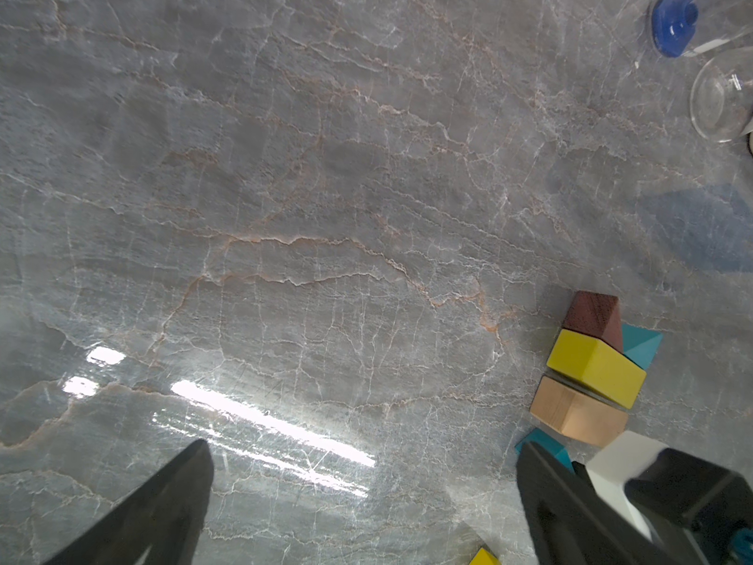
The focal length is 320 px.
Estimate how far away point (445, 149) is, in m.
0.19
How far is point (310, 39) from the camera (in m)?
0.16
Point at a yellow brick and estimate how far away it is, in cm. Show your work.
Pixel: (586, 359)
Edge pixels: (587, 386), (608, 345)
Apparent size = √((608 − 587)² + (386 − 345)²) = 46 px
Real size ≈ 3.0 cm
Distance from the camera = focal length × real size / apparent size = 320 × 3.0 / 46 = 20.9 cm
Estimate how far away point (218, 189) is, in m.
0.16
